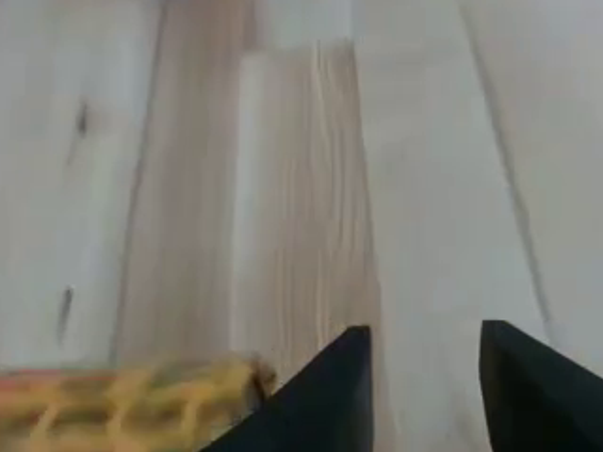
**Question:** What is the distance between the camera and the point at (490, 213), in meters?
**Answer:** 0.18

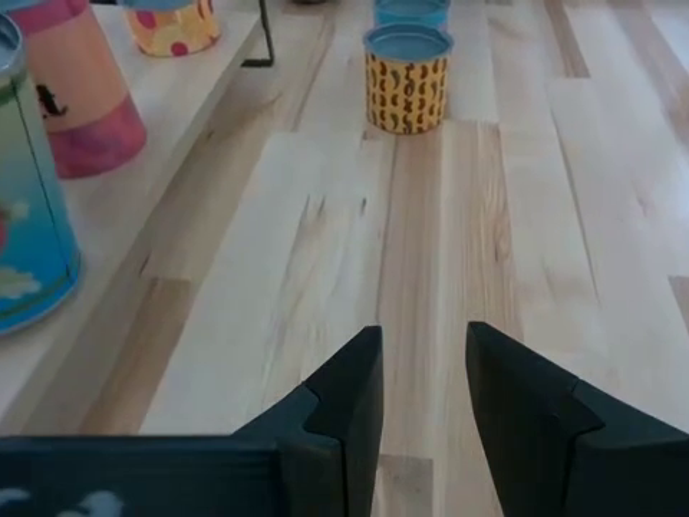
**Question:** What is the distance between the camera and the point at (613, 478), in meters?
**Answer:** 0.05

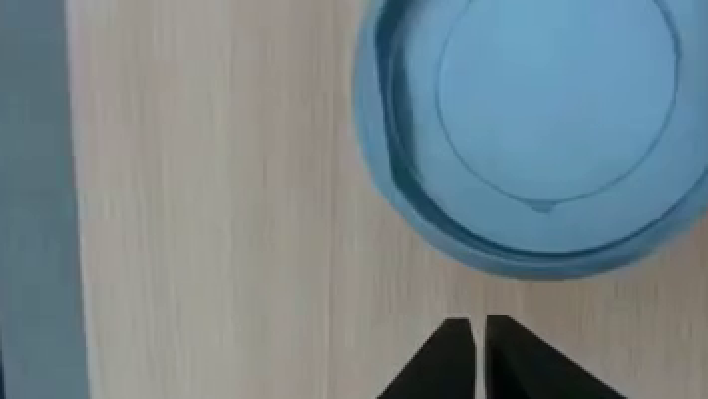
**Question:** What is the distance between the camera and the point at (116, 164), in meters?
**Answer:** 0.19

